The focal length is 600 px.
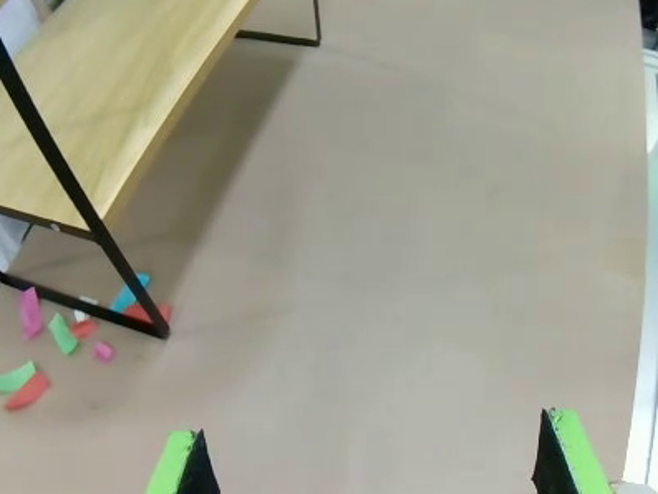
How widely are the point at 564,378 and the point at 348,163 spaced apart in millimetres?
291

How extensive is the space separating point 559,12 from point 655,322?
0.420 meters

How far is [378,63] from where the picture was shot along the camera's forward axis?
0.678 meters

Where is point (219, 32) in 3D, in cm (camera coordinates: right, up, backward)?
(-9.1, 17.8, -47.3)

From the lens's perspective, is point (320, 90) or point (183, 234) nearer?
point (183, 234)

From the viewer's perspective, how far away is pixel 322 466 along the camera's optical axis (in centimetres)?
43.7

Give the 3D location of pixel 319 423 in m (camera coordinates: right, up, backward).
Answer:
(-0.008, -0.137, -0.456)

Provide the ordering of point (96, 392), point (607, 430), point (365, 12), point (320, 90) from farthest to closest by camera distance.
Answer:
point (365, 12)
point (320, 90)
point (96, 392)
point (607, 430)

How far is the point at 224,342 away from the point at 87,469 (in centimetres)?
15.9

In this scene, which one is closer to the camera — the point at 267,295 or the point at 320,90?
the point at 267,295

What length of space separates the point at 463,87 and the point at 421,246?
0.722ft

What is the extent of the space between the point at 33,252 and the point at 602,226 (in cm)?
56.4

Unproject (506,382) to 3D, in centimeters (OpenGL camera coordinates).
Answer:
(14.3, -10.9, -46.3)

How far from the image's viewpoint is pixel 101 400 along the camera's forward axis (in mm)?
474

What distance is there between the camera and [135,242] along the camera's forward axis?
0.562 m

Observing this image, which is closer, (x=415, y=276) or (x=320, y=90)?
(x=415, y=276)

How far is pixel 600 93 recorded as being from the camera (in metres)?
0.638

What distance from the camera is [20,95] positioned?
269 mm

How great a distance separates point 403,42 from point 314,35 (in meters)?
0.111

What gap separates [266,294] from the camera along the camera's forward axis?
522mm

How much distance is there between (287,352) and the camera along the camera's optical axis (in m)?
0.491

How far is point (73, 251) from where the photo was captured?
0.562 m

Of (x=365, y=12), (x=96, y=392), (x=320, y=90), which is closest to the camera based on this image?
(x=96, y=392)
